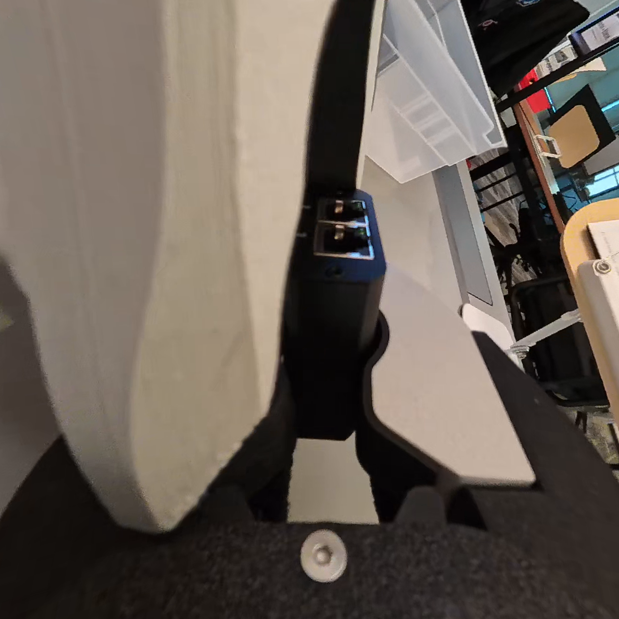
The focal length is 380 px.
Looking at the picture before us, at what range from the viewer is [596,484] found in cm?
6.1

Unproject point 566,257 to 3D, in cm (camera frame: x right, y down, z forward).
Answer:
(23.3, -4.8, 33.1)

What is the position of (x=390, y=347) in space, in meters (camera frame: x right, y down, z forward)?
(0.019, 0.008, 0.088)

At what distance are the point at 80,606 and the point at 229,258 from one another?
1.77 inches

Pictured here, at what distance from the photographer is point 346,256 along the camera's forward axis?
3.19 inches

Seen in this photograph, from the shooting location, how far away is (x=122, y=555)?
0.052m

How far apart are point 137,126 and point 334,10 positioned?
0.075 metres

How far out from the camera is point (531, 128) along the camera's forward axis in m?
2.385

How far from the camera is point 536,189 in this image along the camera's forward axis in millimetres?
2261

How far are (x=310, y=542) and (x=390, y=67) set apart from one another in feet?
0.945

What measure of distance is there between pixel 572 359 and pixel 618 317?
4.721 ft

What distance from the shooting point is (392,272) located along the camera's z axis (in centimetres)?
11.4

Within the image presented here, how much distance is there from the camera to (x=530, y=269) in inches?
118.70

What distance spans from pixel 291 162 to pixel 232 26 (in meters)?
0.013

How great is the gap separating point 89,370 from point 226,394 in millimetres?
15

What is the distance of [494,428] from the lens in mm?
70

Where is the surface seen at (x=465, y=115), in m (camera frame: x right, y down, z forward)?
(0.125, -0.156, 0.291)

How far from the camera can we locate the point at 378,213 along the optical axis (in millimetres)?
330
